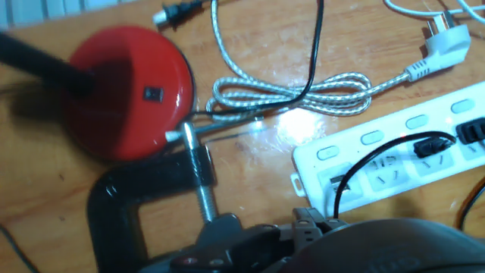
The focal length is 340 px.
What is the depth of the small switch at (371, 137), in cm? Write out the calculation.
Actual span ≈ 2.0 cm
Edge pixels: (362, 141), (383, 134)
Span in the image = √((383 − 362)² + (141 − 134)²) = 22 px
Distance = focal length × actual span ÷ span in the image = 340 × 2.0 ÷ 22 = 30.9 cm
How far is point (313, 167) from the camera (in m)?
0.319
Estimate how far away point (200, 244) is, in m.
0.320
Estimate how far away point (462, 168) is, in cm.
30.7
